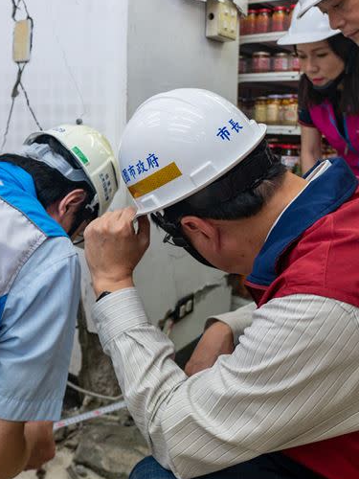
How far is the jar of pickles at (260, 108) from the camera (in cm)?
294.7
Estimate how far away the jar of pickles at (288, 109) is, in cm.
283.6
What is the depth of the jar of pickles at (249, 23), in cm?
282.2
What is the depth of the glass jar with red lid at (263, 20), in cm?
278.2
